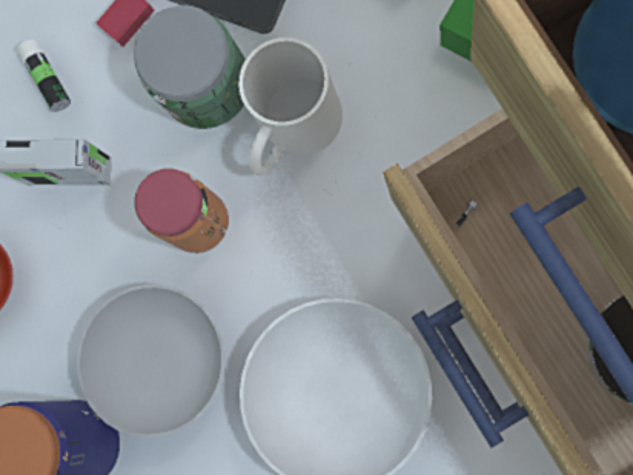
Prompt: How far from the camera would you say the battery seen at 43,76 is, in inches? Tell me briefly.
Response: About 37.0 inches from the camera.

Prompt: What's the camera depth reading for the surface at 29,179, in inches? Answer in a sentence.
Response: It's roughly 36.1 inches from the lens.

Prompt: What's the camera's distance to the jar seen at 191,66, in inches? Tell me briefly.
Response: 33.2 inches from the camera.

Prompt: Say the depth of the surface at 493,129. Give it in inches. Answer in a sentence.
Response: It's about 27.5 inches away.

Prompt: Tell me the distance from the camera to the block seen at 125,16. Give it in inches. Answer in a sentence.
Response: It's about 37.1 inches away.

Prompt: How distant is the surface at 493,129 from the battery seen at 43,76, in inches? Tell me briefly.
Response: approx 18.1 inches

